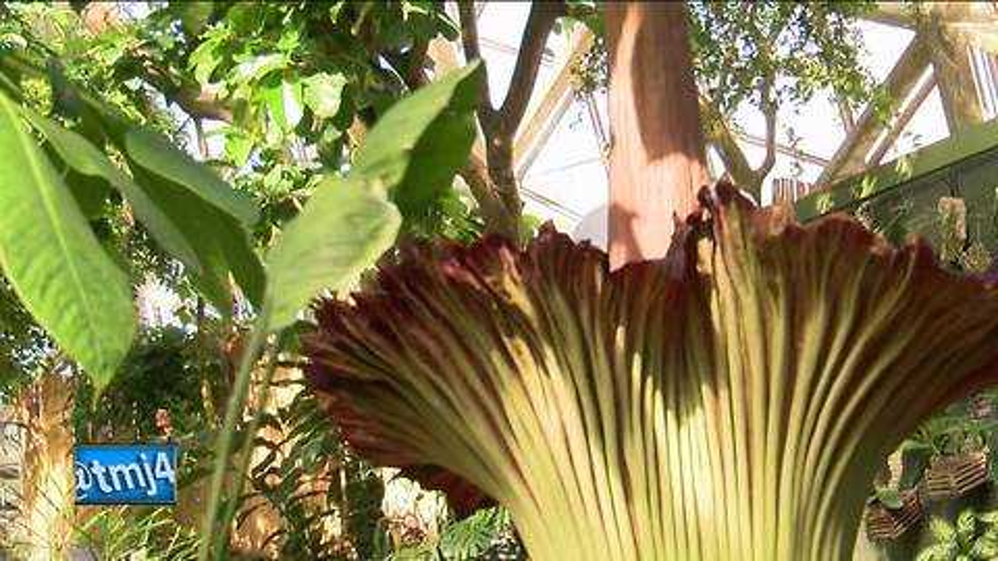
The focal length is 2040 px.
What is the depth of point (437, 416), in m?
2.39
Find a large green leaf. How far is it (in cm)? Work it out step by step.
Pixel: (119, 181)
Edges: (23, 111), (200, 262)
Size in pixels = sqrt((200 - 23)^2 + (262 - 111)^2) = 233 px
Physical size ≈ 27.1 cm
Depth = focal length * physical size / size in pixels = 2040 * 27.1 / 233 = 237.3 cm
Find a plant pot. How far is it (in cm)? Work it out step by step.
Pixel: (955, 474)
Edges: (928, 487), (986, 462)
Size in pixels = sqrt((986 - 928)^2 + (487 - 462)^2) = 63 px
Physical size ≈ 12.7 cm
Depth = focal length * physical size / size in pixels = 2040 * 12.7 / 63 = 411.2 cm
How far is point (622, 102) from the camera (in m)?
2.40
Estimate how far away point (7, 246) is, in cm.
233.6
